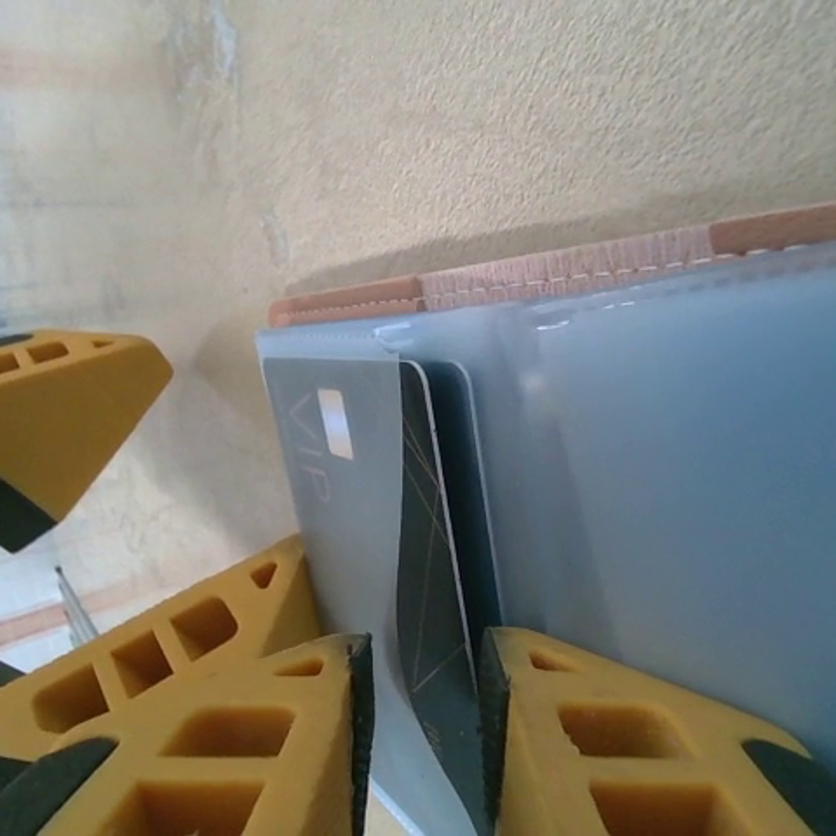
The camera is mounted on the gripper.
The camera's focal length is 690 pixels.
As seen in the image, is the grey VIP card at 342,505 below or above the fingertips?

above

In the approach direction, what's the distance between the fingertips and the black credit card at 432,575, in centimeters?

0.9 centimeters

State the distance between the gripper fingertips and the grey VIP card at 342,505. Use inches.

1.3 inches

